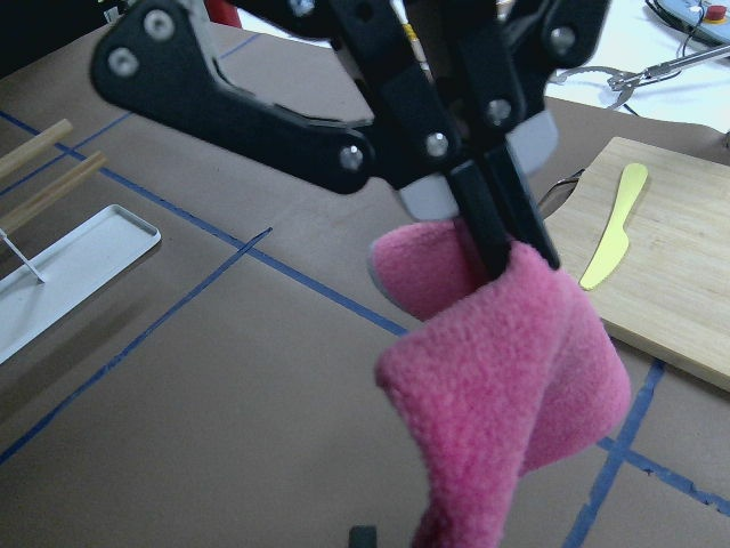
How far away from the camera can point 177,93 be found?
11.5 cm

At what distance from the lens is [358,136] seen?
0.416 ft

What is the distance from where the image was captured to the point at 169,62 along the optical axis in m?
0.112

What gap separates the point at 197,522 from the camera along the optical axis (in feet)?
1.259

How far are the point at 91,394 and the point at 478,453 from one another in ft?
1.459

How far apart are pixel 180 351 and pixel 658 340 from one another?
1.341ft

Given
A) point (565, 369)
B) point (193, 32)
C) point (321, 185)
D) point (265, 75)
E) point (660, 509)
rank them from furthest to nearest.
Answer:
point (265, 75), point (660, 509), point (565, 369), point (321, 185), point (193, 32)

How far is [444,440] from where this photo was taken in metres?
0.133

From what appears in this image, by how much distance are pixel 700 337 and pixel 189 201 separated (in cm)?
55.2

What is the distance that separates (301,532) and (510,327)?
294 millimetres

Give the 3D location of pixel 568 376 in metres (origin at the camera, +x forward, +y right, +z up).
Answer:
(0.168, 0.064, -0.033)

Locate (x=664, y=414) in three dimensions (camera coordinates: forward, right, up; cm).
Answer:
(38.1, 21.6, -10.3)

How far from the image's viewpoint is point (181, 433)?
43.6cm

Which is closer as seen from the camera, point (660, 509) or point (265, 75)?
point (660, 509)

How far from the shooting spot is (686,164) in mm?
533

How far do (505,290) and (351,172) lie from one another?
0.170 feet

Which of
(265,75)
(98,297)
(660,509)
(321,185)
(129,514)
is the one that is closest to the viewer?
(321,185)

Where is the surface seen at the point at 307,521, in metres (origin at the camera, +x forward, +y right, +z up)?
(0.372, -0.042, -0.175)

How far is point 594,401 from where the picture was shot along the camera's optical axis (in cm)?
18.1

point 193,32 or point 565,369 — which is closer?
point 193,32

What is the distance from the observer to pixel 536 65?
13.2 cm

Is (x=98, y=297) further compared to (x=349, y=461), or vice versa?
(x=98, y=297)

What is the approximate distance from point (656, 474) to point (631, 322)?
0.384 ft
